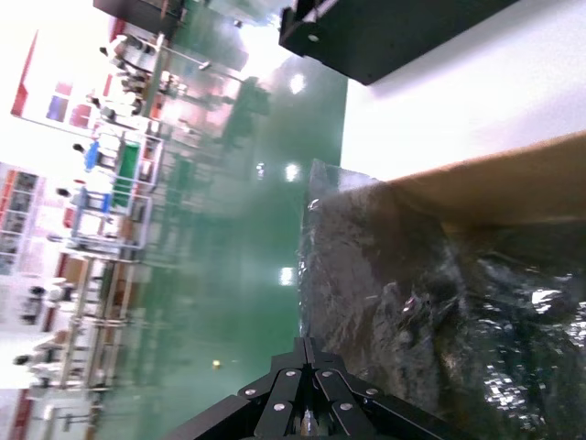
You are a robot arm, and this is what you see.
Q: Identify the one closer to the camera: the point at (x=120, y=204) or the point at (x=264, y=225).
A: the point at (x=264, y=225)
Q: The point at (x=142, y=412) or the point at (x=157, y=244), which one's closer?
A: the point at (x=142, y=412)
Q: Between the point at (x=264, y=225) and the point at (x=142, y=412), how far is it?
A: 311 centimetres
Q: Depth to the point at (x=96, y=357), please.
A: 566 centimetres
Q: How far is the point at (x=37, y=270) from where the picture was taken?
A: 626 centimetres
